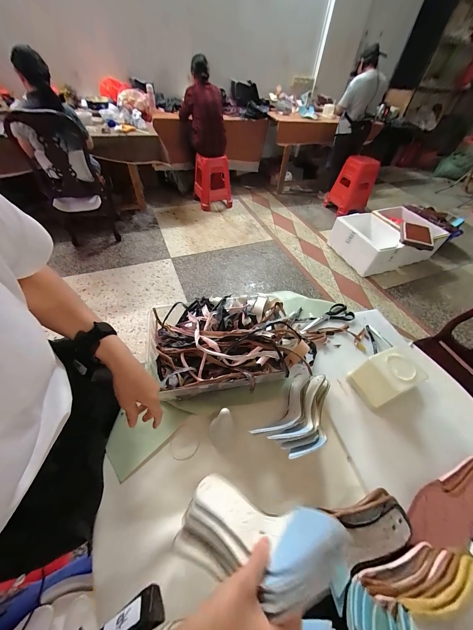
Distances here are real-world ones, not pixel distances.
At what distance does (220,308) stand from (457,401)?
67.6 cm

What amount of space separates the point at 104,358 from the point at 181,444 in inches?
11.33

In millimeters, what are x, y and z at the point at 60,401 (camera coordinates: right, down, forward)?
(-218, 107, 277)

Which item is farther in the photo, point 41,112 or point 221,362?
point 41,112

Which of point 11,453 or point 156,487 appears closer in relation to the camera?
point 11,453

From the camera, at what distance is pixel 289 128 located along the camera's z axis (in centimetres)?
225.9

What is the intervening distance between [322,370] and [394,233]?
2043 millimetres

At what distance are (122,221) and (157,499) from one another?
93.40 inches

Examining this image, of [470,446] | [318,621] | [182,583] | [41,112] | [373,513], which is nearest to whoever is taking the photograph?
[318,621]

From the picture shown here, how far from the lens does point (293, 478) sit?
472 millimetres

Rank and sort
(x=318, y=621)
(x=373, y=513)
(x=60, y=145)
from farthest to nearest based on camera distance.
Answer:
(x=60, y=145), (x=373, y=513), (x=318, y=621)

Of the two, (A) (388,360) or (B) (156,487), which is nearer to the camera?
(B) (156,487)

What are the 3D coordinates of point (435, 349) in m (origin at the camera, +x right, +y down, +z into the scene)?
(1.002, 0.172, 1.127)

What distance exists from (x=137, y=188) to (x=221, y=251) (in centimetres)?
108.9

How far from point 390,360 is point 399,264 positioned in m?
1.89

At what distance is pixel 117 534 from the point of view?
15.95 inches

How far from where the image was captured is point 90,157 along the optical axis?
5.486 feet

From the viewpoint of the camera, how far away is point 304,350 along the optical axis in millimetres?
554

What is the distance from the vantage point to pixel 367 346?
2.311 feet

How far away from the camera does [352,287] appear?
2.01m

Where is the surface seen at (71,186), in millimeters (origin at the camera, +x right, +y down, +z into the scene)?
(-1221, -952, 1661)

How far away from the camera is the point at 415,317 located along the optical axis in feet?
5.87

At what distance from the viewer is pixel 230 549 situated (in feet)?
0.92
